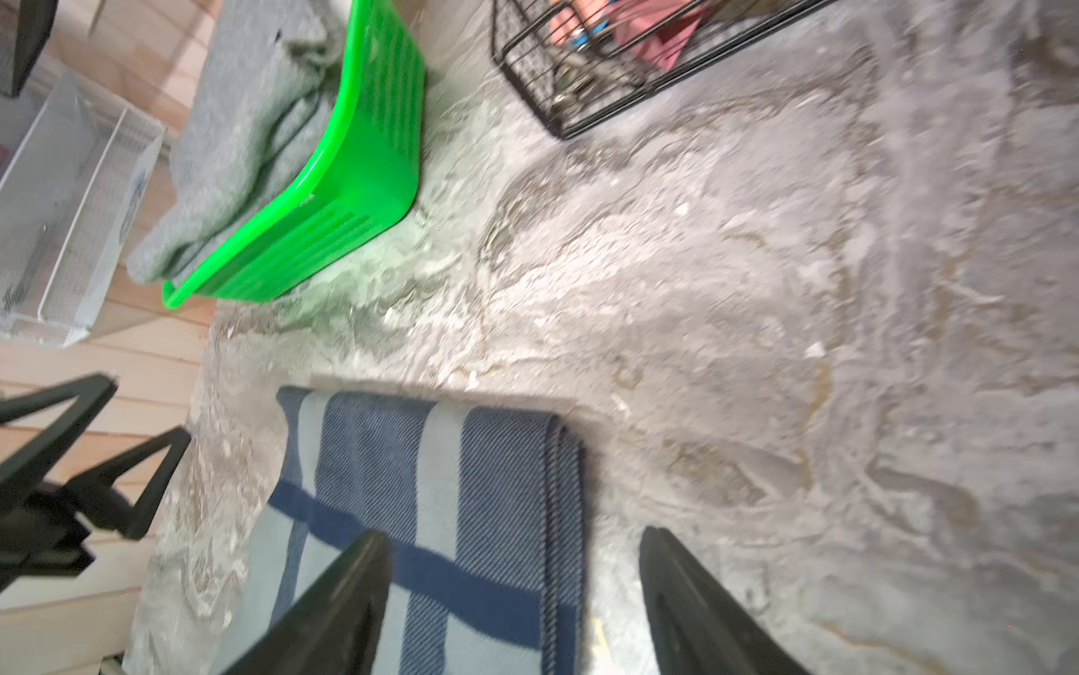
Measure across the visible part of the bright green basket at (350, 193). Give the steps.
Physical size ~ 32.9 cm
Edge pixels: (250, 301), (417, 48)
Apparent size = sqrt((417 - 250)**2 + (301 - 48)**2) = 303 px
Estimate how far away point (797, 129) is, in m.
0.175
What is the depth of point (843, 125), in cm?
16.4
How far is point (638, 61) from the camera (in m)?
0.210
